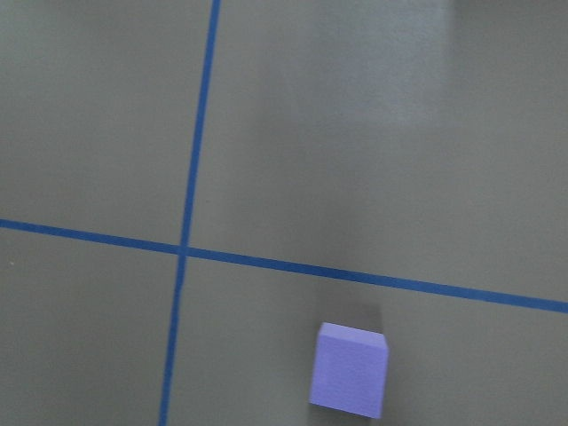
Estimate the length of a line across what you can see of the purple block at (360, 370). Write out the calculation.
Real size ≈ 5.8 cm
Edges: (315, 365), (385, 374)
Apparent size = √((385 − 315)² + (374 − 365)²) = 71 px
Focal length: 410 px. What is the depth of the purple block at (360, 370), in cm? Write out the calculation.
Depth = focal length × real size ÷ apparent size = 410 × 5.8 ÷ 71 = 33.5 cm
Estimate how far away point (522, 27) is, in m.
0.395
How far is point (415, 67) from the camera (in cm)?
41.0
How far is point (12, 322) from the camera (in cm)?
46.4
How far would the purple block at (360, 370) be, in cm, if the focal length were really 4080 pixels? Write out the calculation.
Depth = focal length × real size ÷ apparent size = 4080 × 5.8 ÷ 71 = 333.3 cm
